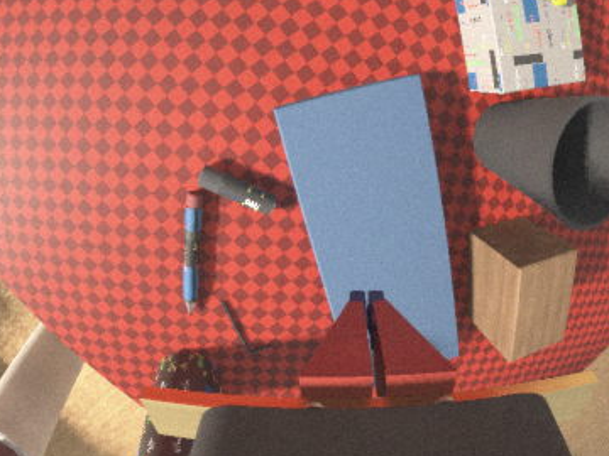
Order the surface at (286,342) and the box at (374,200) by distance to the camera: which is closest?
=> the box at (374,200)
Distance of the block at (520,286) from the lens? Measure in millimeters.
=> About 224 mm from the camera.
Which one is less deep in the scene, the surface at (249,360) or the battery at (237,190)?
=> The battery at (237,190) is closest.
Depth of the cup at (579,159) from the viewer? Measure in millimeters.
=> The depth is 217 mm.
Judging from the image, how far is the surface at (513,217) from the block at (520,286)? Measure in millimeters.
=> The distance is about 85 mm.
